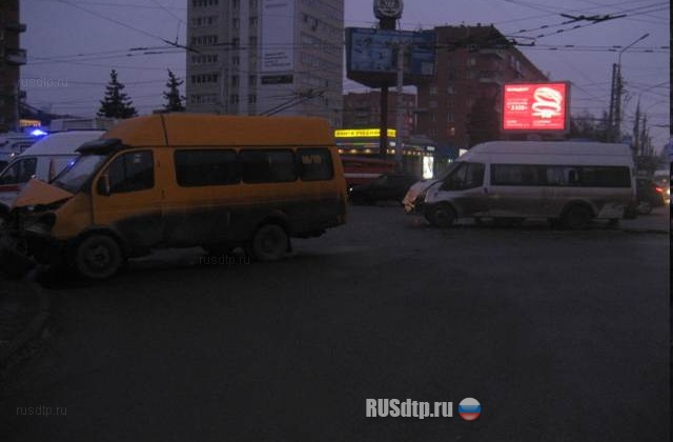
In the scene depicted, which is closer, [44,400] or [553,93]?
[44,400]

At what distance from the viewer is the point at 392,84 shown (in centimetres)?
6406

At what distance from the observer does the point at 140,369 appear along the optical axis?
6.21 m

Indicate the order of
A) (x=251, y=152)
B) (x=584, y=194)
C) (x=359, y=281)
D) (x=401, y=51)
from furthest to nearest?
(x=401, y=51)
(x=584, y=194)
(x=251, y=152)
(x=359, y=281)

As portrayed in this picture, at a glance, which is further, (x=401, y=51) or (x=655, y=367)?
(x=401, y=51)

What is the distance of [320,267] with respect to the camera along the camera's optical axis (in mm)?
12766

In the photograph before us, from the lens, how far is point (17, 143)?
27.1 m

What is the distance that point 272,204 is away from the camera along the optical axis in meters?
13.3

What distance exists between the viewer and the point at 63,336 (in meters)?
7.57

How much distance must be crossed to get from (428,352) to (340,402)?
1.70 metres

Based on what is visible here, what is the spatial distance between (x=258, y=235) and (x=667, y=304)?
7082mm

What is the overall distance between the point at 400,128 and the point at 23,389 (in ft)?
128

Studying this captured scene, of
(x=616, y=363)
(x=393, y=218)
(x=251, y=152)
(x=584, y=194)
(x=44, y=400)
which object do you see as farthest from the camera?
(x=393, y=218)

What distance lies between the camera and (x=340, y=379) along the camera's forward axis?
5.88 meters

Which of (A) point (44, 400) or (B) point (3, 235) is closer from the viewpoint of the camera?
(A) point (44, 400)

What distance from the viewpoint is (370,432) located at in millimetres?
4750

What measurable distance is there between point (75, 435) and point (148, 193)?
7517 mm

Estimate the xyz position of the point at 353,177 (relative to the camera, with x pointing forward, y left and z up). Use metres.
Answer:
(40.75, -0.99, 2.49)

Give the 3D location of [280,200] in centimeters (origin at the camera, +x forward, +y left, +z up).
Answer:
(1341, 106, 39)

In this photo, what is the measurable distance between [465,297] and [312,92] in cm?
2689

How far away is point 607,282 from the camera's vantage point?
11266mm

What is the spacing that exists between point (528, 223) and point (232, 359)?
782 inches

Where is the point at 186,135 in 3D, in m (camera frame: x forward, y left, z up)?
(12.38, 2.60, 1.49)
